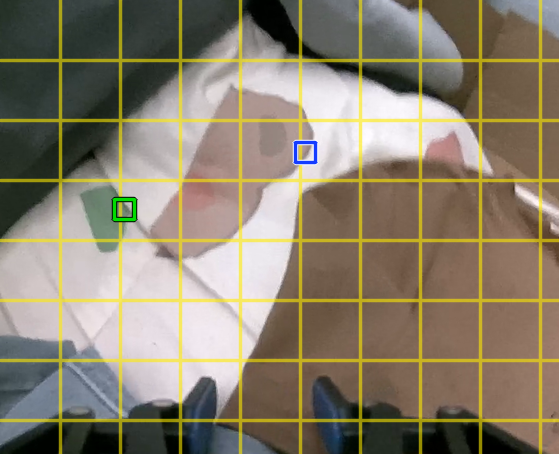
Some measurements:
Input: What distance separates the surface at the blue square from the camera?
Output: About 10.6 in
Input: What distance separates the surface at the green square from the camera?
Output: About 9.4 in
